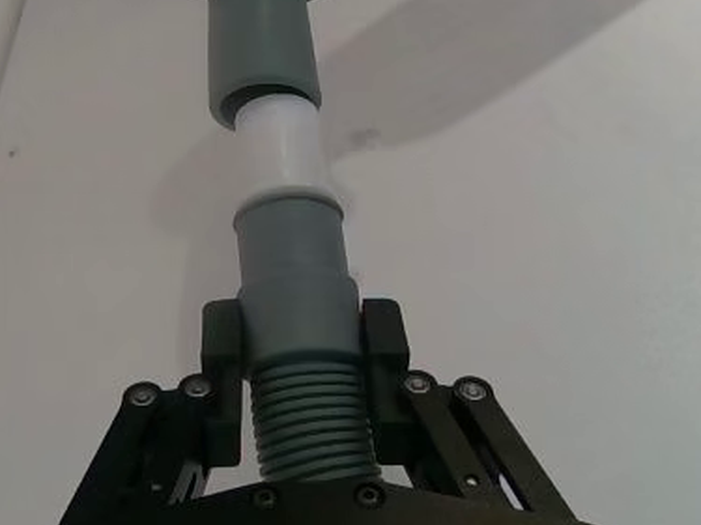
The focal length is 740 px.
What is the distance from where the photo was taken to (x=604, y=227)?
0.297 metres

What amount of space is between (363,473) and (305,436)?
1.4cm

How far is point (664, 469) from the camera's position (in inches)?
9.62

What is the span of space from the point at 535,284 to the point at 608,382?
0.048 m

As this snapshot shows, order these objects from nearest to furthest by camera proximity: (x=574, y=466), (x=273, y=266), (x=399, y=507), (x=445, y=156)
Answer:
1. (x=399, y=507)
2. (x=273, y=266)
3. (x=574, y=466)
4. (x=445, y=156)

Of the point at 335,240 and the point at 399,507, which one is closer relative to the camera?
the point at 399,507

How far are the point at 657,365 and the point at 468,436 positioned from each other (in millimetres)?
141

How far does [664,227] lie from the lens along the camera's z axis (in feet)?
0.950

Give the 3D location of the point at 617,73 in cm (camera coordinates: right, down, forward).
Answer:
(11.8, -8.4, 33.6)

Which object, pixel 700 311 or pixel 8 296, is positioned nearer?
pixel 700 311

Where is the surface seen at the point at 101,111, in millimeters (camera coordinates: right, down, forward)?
(-155, -95, 445)

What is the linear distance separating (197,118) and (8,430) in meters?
0.192

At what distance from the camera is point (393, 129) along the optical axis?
357mm

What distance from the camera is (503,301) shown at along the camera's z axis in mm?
295

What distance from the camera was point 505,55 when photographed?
14.28 inches

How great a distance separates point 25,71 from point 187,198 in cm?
22.7

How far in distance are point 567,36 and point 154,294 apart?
231mm

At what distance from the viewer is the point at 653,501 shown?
0.240m

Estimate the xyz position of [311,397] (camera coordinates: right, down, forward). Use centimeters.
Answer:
(-0.9, 2.8, 15.5)

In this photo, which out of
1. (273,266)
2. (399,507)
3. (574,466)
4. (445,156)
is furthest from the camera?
(445,156)

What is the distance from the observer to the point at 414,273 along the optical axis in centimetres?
31.3

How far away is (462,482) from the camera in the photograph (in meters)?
0.135

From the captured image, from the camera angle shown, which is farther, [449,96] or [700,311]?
[449,96]
